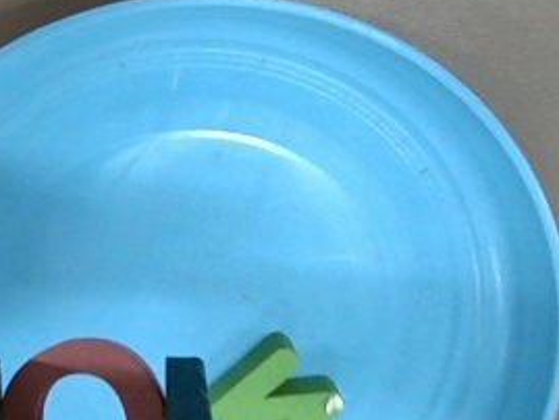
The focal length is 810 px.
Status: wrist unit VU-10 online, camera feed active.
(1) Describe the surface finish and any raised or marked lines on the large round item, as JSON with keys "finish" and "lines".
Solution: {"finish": "smooth and slightly shiny", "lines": "faint curved lines following the rim"}
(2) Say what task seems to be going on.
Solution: It looks like small colourful pieces are being placed on or picked from a blue plate, though the photo alone can't confirm which.
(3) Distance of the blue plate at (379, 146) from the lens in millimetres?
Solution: 223
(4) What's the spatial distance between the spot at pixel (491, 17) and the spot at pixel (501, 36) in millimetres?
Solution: 6
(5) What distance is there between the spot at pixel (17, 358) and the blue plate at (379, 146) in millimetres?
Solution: 117
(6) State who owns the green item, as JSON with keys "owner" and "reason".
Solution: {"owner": null, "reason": "can't tell from the photo who owns it"}
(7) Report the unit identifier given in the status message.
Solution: The unit identifier is VU-10.
